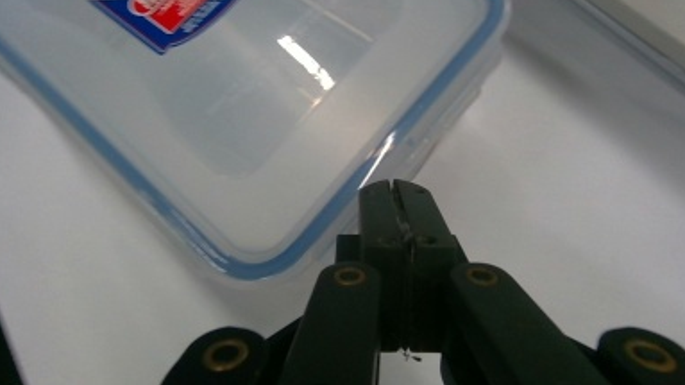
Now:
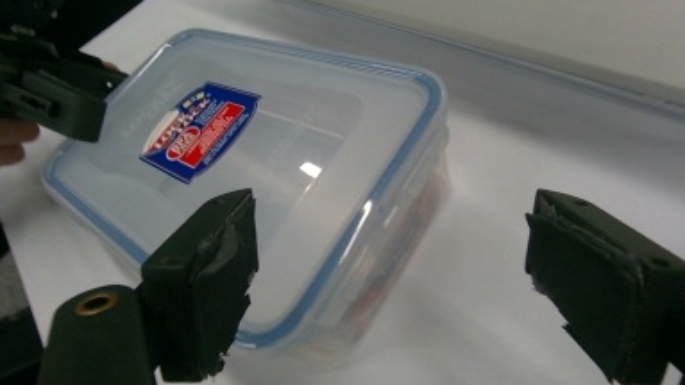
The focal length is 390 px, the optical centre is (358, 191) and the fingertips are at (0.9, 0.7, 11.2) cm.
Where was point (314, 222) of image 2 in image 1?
[325, 142]
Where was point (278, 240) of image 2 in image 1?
[278, 157]
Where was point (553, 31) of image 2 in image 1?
out of view
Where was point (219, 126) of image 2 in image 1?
out of view
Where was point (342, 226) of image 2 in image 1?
[359, 154]
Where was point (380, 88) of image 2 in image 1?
out of view
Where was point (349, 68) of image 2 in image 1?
out of view
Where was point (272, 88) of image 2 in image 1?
out of view
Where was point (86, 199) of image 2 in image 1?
[11, 38]
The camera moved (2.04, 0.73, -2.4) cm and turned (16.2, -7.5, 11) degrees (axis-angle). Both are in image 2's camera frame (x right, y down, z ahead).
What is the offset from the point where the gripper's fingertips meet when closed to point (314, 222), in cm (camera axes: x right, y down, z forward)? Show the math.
Match in image 1: (325, 142)
Lens distortion: small
Without the rotation = (325, 142) rotated by (-16.2, 7.5, -11) degrees = (378, 255)
Shift in x = 378 − 314 = 64 px
Pixels from centre = 378 − 358 = 20 px
Depth = (focal length × move right − pixels from centre × move ahead) ÷ shift = (390 × 2.04 − 20 × (-2.4)) ÷ 64 = (795.6 − (-48)) ÷ 64 = 843.6 ÷ 64 = 13.2 cm
Right of the camera = (x − centre x) × depth ÷ focal length = (314 − 358) × 13.2 ÷ 390 = -1.5 cm
Down from the camera = (y − centre y) × depth ÷ focal length = (222 − 191) × 13.2 ÷ 390 = 1.0 cm
Offset = (right, down, depth) − fingertips = (-1.5, 1.0, 13.2) − (0.9, 0.7, 11.2) = (-2.4, 0.3, 2.0) cm
Would the fingertips close on that exact spot? no
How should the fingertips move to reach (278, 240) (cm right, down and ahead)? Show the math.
Match in image 1: (278, 157)
Lens distortion: small
Without the rotation = (278, 157) rotated by (-16.2, 7.5, -11) degrees = (335, 279)
Shift in x = 335 − 278 = 57 px
Pixels from centre = 335 − 358 = -23 px
Depth = (focal length × move right − pixels from centre × move ahead) ÷ shift = (390 × 2.04 − (-23) × (-2.4)) ÷ 57 = (795.6 − 55.2) ÷ 57 = 740.4 ÷ 57 = 13.0 cm
Right of the camera = (x − centre x) × depth ÷ focal length = (278 − 358) × 13.0 ÷ 390 = -2.7 cm
Down from the camera = (y − centre y) × depth ÷ focal length = (240 − 191) × 13.0 ÷ 390 = 1.6 cm
Offset = (right, down, depth) − fingertips = (-2.7, 1.6, 13.0) − (0.9, 0.7, 11.2) = (-3.6, 0.9, 1.8) cm
Would the fingertips close on that exact spot? maybe
